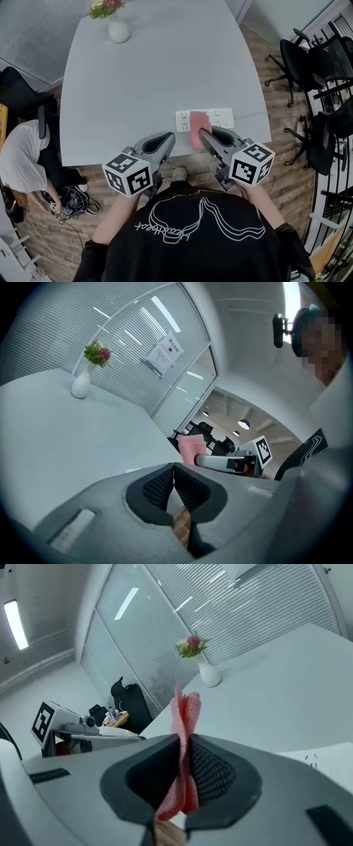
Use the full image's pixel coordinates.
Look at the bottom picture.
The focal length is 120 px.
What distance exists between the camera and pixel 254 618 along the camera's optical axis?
0.662 m

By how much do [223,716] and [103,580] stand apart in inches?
83.35

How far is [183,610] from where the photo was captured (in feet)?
2.933

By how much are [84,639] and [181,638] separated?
8.248 feet

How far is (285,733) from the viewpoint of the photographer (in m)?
0.221

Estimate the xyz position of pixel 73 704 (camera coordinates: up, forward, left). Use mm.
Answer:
(-130, 3121, 2914)

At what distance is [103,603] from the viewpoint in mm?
1326

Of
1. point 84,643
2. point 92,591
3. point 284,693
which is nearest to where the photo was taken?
point 284,693

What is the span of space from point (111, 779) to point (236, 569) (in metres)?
1.132

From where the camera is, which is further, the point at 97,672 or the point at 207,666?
the point at 97,672

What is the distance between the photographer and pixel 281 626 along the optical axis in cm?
58.8

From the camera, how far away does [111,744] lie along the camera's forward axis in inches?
6.39

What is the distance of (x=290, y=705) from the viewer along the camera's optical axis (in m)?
0.256

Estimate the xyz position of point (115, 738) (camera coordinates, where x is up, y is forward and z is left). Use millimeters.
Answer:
(-47, 165, 81)

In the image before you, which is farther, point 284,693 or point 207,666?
point 207,666

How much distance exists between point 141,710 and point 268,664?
3.948 feet

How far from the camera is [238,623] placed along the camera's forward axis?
2.443 feet
